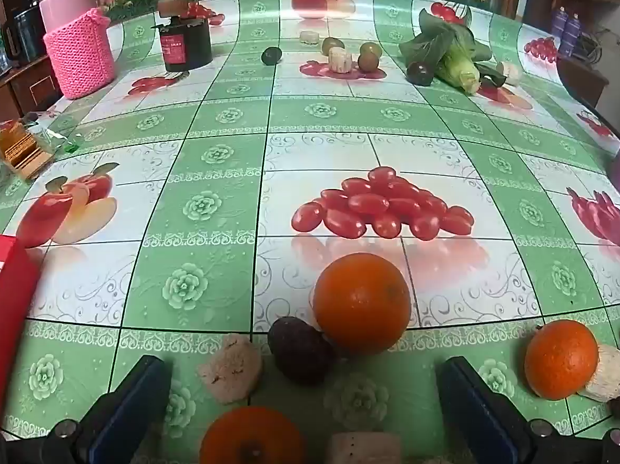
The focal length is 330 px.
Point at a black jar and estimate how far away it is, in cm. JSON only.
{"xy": [185, 39], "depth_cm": 26.1}
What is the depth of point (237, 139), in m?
0.196
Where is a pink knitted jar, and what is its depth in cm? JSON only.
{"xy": [79, 50], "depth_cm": 23.3}
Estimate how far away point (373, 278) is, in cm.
9.9
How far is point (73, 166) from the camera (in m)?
0.190
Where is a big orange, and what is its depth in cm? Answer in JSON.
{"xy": [361, 302], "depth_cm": 9.6}
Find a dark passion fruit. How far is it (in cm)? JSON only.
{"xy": [300, 348], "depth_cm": 10.2}
